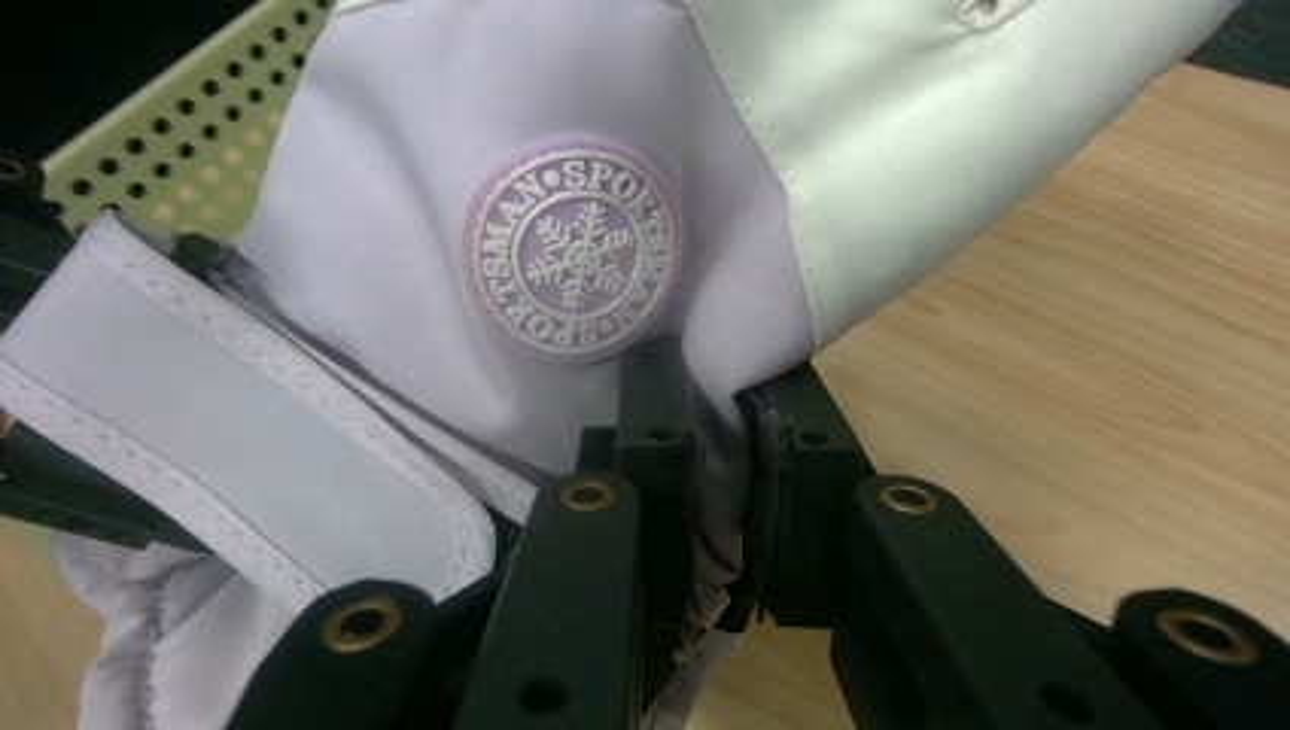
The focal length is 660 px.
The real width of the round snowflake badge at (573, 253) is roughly 2.8 cm.
